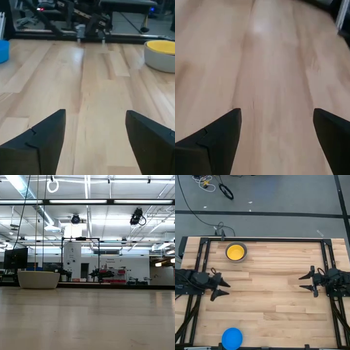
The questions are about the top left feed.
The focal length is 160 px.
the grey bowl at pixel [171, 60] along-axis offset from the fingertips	34 centimetres
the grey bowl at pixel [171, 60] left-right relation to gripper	Right
